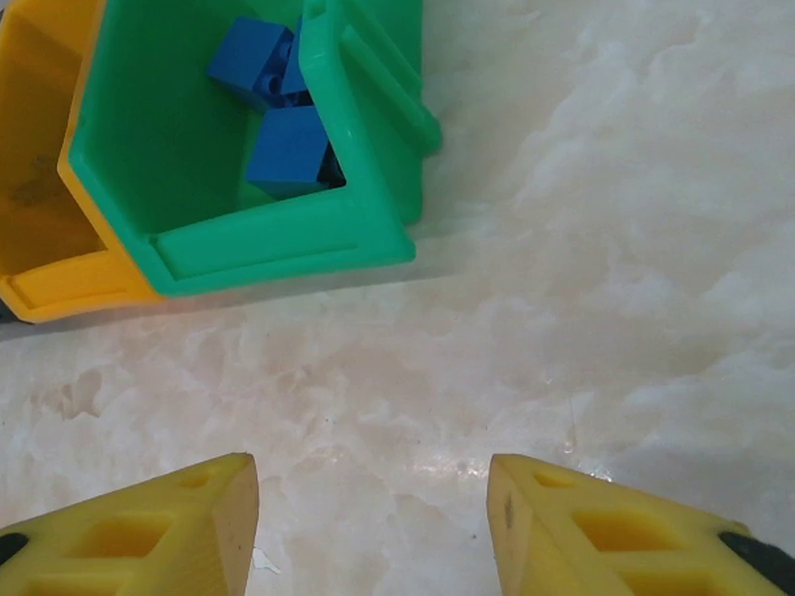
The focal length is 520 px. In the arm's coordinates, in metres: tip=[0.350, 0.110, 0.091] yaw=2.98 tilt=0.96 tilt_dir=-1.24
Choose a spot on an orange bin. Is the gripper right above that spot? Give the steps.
Orange bin: at (56, 263)
Where the gripper would land: (521, 478)
Error right in the picture ≈ -0.200 m
Error up in the picture ≈ 0.098 m
Picture right, in the arm's axes = (cos(yaw), sin(yaw)) = (cos(2.98), sin(2.98)) = (-0.987, 0.161)
Picture up, in the arm's axes = (-sin(yaw), cos(yaw)) = (-0.161, -0.987)
Move = error right × picture right + error up × picture up = -0.200 × (-0.987, 0.161) + 0.098 × (-0.161, -0.987) = (0.182, -0.129) m
Goal = tip + move = (0.350, 0.110) + (0.182, -0.129) = (0.532, -0.019) m
Distance to move = √(0.182² + (-0.129)²) = 0.223 m
Lined up (within 0.02 m)? 0.223 ≥ 0.02, so no
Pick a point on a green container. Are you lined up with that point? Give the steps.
Green container: at (165, 138)
Where the gripper would land: (521, 478)
Error right in the picture ≈ -0.123 m
Error up in the picture ≈ 0.137 m
Picture right, in the arm's axes = (cos(yaw), sin(yaw)) = (cos(2.98), sin(2.98)) = (-0.987, 0.161)
Picture up, in the arm's axes = (-sin(yaw), cos(yaw)) = (-0.161, -0.987)
Move = error right × picture right + error up × picture up = -0.123 × (-0.987, 0.161) + 0.137 × (-0.161, -0.987) = (0.099, -0.155) m
Goal = tip + move = (0.350, 0.110) + (0.099, -0.155) = (0.449, -0.045) m
Distance to move = √(0.099² + (-0.155)²) = 0.184 m
Lined up (within 0.02 m)? 0.184 ≥ 0.02, so no
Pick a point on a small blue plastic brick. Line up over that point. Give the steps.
Small blue plastic brick: at (286, 167)
Where the gripper would land: (521, 478)
Error right in the picture ≈ -0.066 m
Error up in the picture ≈ 0.111 m
Picture right, in the arm's axes = (cos(yaw), sin(yaw)) = (cos(2.98), sin(2.98)) = (-0.987, 0.161)
Picture up, in the arm's axes = (-sin(yaw), cos(yaw)) = (-0.161, -0.987)
Move = error right × picture right + error up × picture up = -0.066 × (-0.987, 0.161) + 0.111 × (-0.161, -0.987) = (0.047, -0.120) m
Goal = tip + move = (0.350, 0.110) + (0.047, -0.120) = (0.397, -0.010) m
Distance to move = √(0.047² + (-0.120)²) = 0.129 m
Lined up before moving (within 0.02 m)? 0.129 ≥ 0.02, so no
